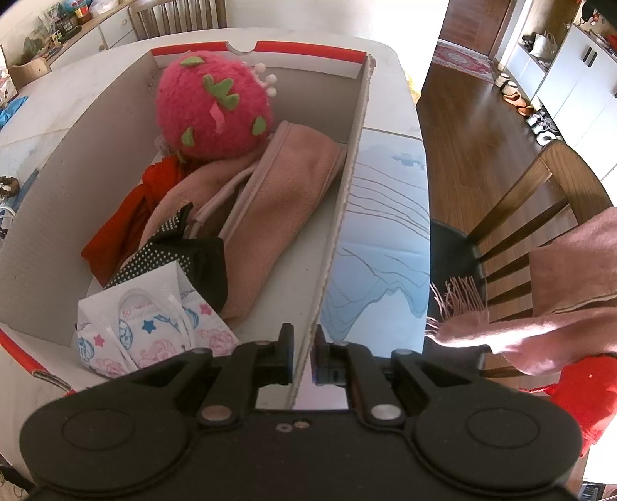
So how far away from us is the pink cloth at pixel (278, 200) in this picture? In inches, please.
8.1 inches
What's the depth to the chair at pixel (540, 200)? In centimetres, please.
131.2 centimetres
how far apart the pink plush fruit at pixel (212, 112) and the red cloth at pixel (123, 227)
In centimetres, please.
11.5 centimetres
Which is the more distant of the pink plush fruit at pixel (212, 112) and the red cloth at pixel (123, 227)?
the red cloth
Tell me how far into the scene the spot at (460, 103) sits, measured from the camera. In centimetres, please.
164.4 centimetres
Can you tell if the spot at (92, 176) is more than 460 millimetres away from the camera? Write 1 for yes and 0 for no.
0
